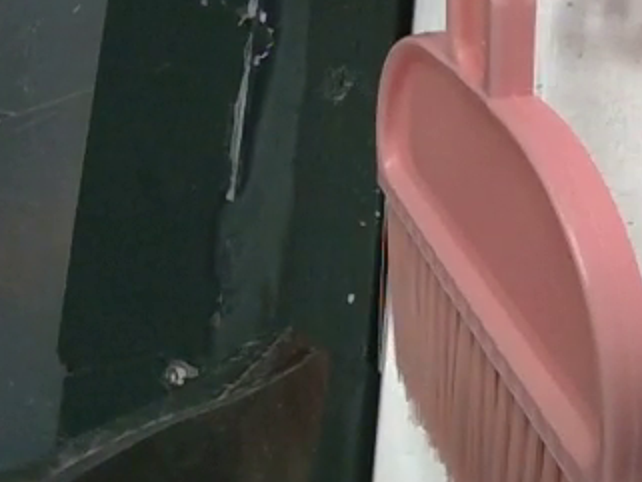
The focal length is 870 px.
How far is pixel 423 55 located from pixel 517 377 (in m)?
0.07

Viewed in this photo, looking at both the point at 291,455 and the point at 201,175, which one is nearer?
the point at 291,455

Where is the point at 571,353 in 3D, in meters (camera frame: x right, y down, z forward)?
(0.040, 0.018, 0.133)

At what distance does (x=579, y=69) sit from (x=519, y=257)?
0.19 metres

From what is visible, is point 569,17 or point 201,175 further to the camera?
point 201,175

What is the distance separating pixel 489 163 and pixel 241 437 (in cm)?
7.0

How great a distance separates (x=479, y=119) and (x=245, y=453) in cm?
7.2

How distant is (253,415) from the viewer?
0.12 metres

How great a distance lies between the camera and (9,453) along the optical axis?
377 millimetres

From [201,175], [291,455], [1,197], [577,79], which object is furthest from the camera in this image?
[1,197]

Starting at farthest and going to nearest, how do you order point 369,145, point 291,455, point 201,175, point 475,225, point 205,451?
point 201,175 > point 369,145 > point 475,225 > point 291,455 > point 205,451

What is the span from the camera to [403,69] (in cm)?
19.4

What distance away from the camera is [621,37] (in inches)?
12.19

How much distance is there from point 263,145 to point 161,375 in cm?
9.8

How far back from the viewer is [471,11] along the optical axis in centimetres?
14.7

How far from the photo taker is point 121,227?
37.5 cm

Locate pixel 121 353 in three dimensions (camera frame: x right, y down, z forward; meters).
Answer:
(-0.076, 0.044, 0.365)

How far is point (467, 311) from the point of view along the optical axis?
17.4cm

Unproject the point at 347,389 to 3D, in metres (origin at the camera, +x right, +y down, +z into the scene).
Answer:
(0.011, 0.055, 0.326)

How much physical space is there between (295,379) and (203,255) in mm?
217

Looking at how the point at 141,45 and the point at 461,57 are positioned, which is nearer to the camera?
the point at 461,57

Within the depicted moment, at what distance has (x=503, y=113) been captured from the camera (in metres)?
0.14

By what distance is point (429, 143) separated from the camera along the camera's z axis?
192 mm
